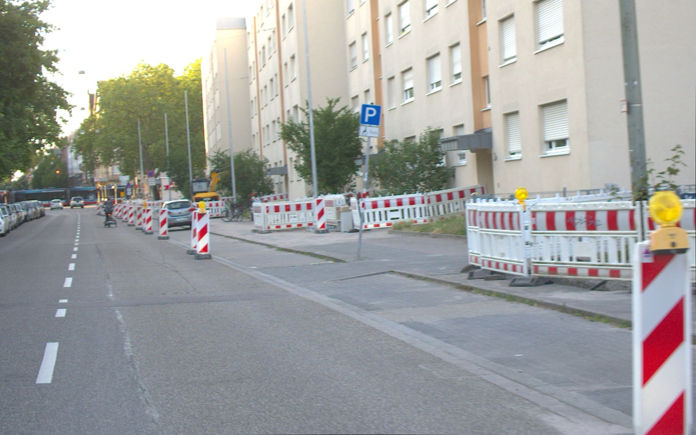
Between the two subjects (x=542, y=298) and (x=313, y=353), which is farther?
(x=542, y=298)

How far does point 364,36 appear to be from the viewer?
64.6m

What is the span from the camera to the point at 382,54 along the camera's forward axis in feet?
194

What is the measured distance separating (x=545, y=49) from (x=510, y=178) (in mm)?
5394

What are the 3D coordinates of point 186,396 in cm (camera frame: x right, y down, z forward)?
(-125, 143, 972)

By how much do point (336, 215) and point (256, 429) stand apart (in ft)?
112

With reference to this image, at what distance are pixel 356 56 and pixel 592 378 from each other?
189 feet

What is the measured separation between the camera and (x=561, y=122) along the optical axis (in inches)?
1300

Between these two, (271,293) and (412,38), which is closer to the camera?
(271,293)

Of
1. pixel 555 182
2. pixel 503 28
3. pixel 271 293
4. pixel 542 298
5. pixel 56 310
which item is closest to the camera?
pixel 542 298

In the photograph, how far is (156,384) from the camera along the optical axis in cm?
1038

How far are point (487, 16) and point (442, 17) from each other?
22.2 ft

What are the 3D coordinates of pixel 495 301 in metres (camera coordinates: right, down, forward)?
(1.94, 1.14, 16.04)

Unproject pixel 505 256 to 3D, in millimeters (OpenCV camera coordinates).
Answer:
(2347, 632, 18262)

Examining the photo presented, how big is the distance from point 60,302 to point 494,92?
2395 centimetres

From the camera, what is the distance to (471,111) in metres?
42.2

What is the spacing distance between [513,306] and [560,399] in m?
6.43

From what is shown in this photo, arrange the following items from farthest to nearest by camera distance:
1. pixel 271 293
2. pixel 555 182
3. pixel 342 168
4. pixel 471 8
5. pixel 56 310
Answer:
pixel 342 168 > pixel 471 8 > pixel 555 182 > pixel 271 293 > pixel 56 310

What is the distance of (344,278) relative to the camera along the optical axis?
2125 cm

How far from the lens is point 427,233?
34.7 metres

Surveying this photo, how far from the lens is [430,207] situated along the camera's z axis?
131 feet

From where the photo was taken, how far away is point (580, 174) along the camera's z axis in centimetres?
3122

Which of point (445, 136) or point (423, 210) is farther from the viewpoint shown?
point (445, 136)
